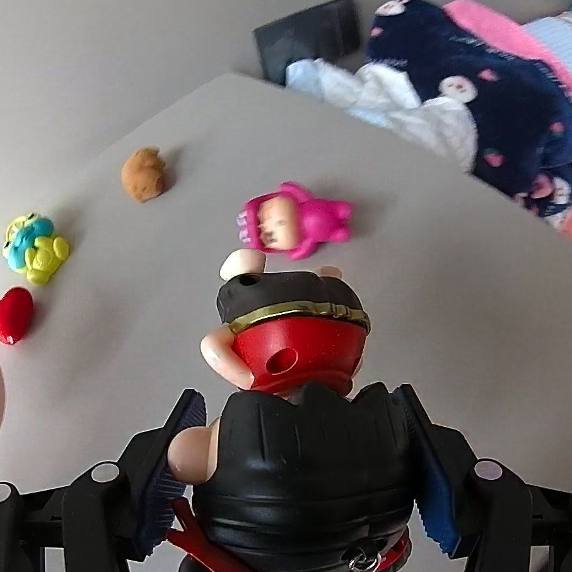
How long is the pink doll at pixel x=288, y=220 please? 6.3 centimetres
With the gripper opened to 2 centimetres, will the pink doll at pixel x=288, y=220 fit between the fingers? Return a boolean. False
how far away is the red heart at pixel x=7, y=320 from the camera in this shot 23.8 centimetres
